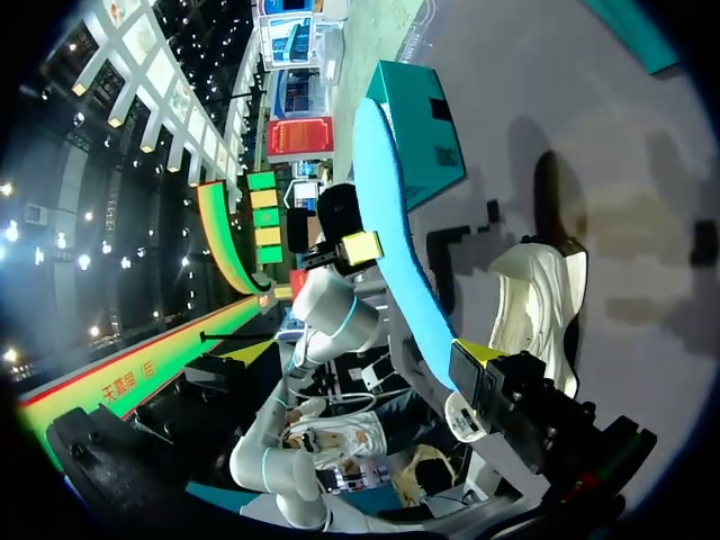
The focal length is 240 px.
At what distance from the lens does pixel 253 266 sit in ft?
25.32

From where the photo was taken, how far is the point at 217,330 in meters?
6.54

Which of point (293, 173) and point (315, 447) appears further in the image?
point (293, 173)

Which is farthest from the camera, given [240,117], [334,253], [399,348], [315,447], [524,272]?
[240,117]

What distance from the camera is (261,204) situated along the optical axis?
7512 mm

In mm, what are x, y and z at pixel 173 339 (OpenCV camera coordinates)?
(-5136, 2167, 4610)

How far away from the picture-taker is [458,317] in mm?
489

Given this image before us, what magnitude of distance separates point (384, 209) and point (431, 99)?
15.99 inches

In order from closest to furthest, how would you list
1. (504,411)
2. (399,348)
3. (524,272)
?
1. (504,411)
2. (524,272)
3. (399,348)

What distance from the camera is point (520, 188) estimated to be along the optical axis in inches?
11.33

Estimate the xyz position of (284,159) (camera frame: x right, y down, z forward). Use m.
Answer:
(-2.645, -3.254, 7.025)

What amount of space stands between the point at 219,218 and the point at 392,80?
301.79 inches

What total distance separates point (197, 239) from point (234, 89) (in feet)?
19.00

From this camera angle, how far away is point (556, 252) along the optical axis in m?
0.19

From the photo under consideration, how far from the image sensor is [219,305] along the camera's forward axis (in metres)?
7.41

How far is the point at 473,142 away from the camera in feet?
1.22

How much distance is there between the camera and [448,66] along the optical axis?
372 millimetres

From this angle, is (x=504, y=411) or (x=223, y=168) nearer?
(x=504, y=411)

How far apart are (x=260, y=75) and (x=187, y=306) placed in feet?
28.59

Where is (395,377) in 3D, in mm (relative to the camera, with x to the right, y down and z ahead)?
(290, 1132, 2062)

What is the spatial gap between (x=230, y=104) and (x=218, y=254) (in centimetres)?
560.7

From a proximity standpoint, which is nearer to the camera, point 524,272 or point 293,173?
point 524,272

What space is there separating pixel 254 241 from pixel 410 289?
8.34m
